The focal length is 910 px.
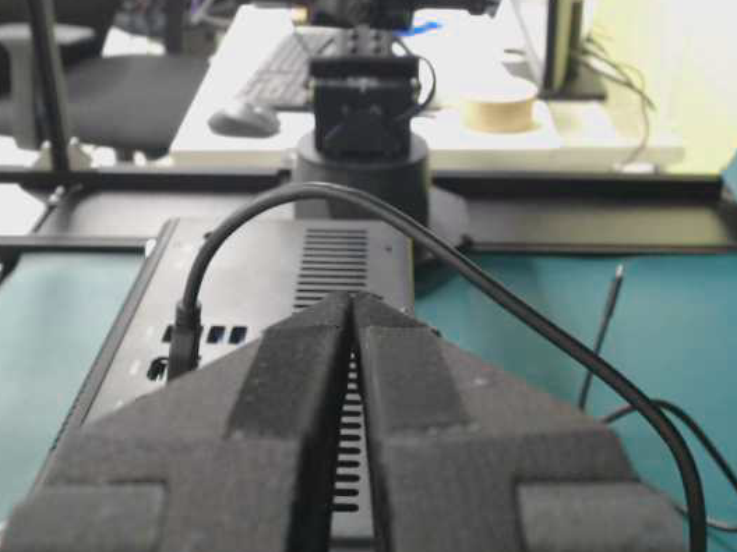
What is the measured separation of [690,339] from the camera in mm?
633

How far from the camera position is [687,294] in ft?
2.266

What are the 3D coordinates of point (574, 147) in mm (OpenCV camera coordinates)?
(216, -136, 958)

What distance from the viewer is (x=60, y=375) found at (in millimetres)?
573

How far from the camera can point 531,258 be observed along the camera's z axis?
2.391 feet

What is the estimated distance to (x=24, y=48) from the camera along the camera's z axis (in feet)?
4.800

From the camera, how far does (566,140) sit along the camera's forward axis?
3.192 feet

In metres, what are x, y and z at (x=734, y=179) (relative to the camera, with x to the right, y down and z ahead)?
(0.339, -0.090, 0.843)

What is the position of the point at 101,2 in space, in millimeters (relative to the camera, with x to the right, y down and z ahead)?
(-576, -591, 1964)

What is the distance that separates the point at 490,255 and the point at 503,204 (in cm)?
11.4

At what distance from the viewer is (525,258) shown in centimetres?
72.8

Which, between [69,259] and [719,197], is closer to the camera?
[69,259]

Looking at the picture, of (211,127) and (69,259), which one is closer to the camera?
(69,259)

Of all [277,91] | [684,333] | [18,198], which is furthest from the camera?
[277,91]

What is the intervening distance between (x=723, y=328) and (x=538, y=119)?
437 millimetres

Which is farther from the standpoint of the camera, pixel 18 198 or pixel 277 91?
pixel 277 91

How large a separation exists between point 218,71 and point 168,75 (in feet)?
2.539

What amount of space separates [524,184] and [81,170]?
1.346 feet

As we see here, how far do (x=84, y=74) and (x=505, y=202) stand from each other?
1265 mm

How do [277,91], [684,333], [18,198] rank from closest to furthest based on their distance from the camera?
[684,333], [18,198], [277,91]

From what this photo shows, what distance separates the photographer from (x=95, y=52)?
78.59 inches

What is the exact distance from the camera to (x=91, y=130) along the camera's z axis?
1.601 m

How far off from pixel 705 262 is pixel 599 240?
0.285 feet
